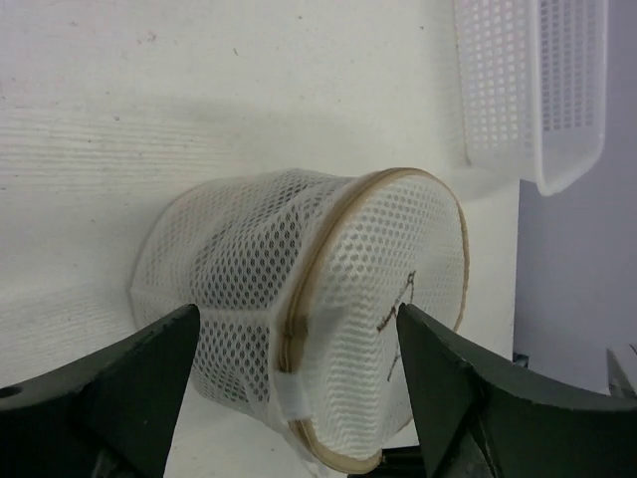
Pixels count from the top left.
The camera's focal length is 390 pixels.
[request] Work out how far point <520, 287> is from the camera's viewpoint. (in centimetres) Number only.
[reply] 71.3
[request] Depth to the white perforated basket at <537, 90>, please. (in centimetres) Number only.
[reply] 39.2
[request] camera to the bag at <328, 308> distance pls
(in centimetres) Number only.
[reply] 15.4
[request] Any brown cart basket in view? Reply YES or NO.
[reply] NO
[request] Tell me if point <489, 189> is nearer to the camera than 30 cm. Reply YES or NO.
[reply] NO
